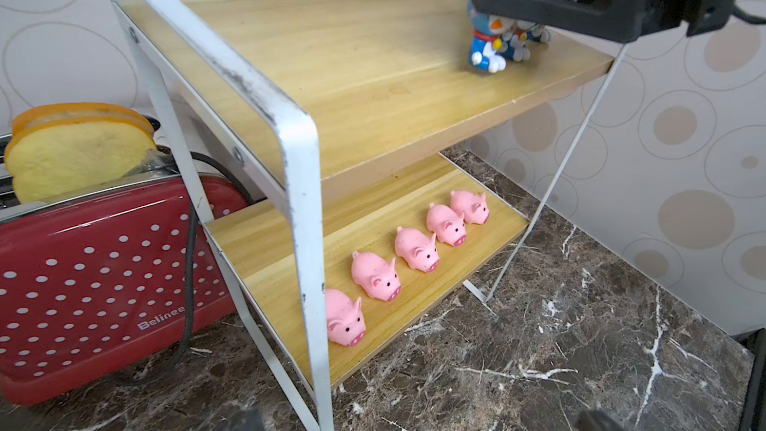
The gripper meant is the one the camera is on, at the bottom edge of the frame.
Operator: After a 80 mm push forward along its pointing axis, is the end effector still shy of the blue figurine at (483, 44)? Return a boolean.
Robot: true
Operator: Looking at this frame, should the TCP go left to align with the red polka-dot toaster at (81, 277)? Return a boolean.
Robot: true
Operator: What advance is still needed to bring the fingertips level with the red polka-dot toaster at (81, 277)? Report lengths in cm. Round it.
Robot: 18 cm
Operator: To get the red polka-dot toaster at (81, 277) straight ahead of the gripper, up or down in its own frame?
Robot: down
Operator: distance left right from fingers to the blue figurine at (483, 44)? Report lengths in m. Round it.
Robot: right by 0.04 m
